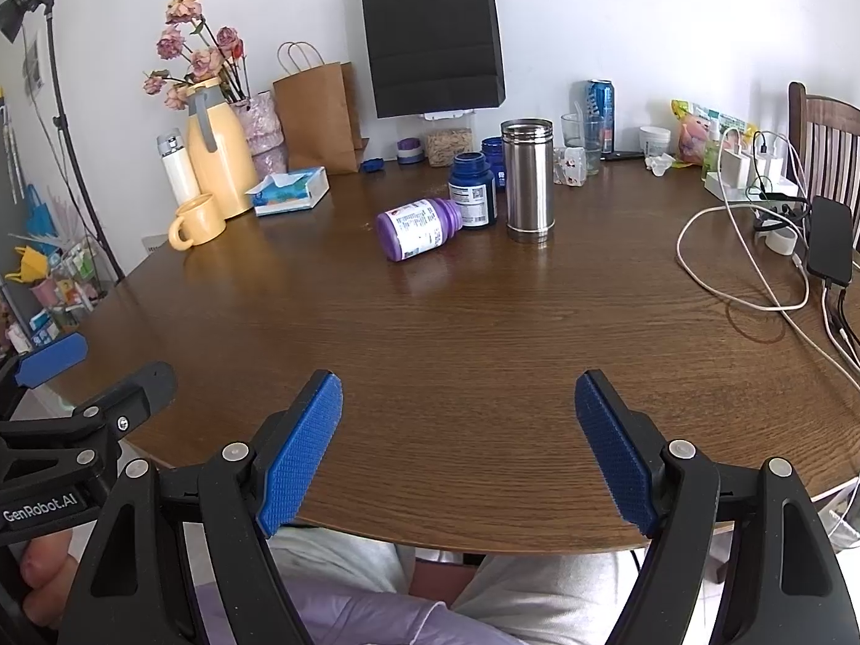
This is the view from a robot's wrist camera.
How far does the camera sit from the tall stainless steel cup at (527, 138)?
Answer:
The camera sees the tall stainless steel cup at (527, 138) at a depth of 41.1 cm.
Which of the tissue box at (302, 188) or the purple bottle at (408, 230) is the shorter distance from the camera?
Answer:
The nearer to the camera, of the tissue box at (302, 188) and the purple bottle at (408, 230), is the purple bottle.
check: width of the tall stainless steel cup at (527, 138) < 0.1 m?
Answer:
Yes.
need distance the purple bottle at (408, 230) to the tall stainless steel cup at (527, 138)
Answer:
A string stretched from the purple bottle at (408, 230) to the tall stainless steel cup at (527, 138) would measure 17.6 cm.
